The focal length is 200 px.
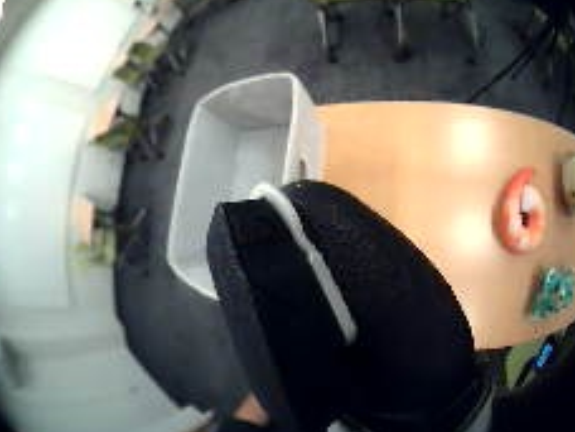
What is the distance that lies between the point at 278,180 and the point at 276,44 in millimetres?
1338

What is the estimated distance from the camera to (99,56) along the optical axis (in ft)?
2.951

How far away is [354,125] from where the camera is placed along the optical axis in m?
0.331

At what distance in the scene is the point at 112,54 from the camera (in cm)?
99.7

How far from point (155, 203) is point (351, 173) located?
1.631m

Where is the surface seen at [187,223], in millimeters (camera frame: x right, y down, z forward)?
(-183, 20, 338)

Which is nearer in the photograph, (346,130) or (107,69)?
(346,130)

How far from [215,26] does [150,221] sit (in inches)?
80.52

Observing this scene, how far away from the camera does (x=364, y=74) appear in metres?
0.887

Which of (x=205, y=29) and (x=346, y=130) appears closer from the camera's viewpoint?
(x=346, y=130)

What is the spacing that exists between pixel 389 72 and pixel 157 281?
220.2 cm

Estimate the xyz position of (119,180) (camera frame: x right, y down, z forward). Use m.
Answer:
(-1.768, -0.297, 1.576)

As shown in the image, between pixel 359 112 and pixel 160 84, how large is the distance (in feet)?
7.373

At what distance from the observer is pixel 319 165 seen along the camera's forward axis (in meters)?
0.327

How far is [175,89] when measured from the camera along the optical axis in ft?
4.572

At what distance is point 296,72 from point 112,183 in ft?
6.728

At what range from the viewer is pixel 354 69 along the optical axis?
2.963ft

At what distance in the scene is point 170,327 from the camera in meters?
1.374

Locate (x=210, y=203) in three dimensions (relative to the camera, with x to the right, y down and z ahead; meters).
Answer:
(-0.153, -0.022, 0.375)

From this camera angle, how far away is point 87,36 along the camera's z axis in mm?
670

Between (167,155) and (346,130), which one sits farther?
(167,155)
